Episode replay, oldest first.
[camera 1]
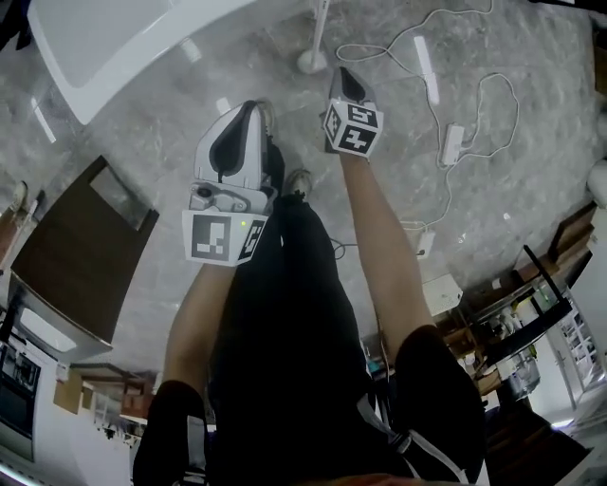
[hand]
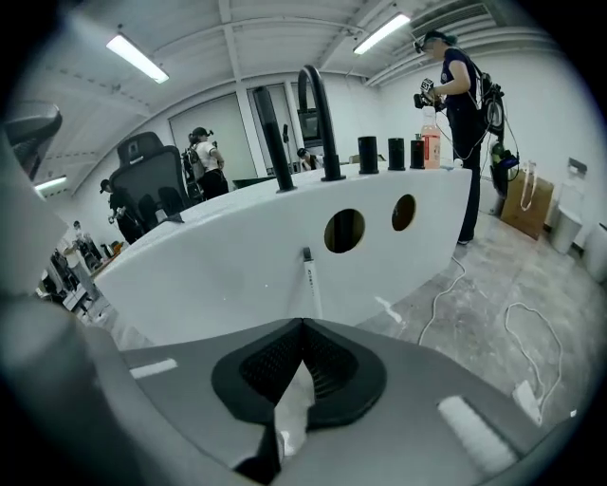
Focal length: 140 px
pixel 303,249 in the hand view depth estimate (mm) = 289
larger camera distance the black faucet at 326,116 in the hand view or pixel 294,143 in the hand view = pixel 294,143 in the hand view
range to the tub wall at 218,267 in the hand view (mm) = 249
